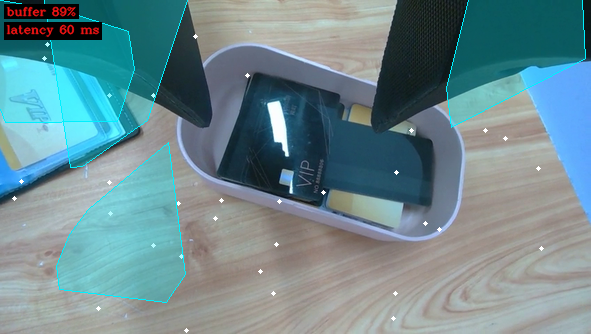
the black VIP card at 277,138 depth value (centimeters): 21.7
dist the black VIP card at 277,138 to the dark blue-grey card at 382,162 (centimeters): 8.1
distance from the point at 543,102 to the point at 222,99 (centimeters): 30.3
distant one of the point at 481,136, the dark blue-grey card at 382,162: point at 481,136
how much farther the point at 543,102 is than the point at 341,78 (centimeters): 7.6
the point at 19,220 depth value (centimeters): 19.4
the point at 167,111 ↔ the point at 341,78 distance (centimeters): 13.2
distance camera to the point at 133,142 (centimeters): 21.8
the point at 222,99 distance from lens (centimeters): 23.7
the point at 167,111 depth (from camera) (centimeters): 22.8
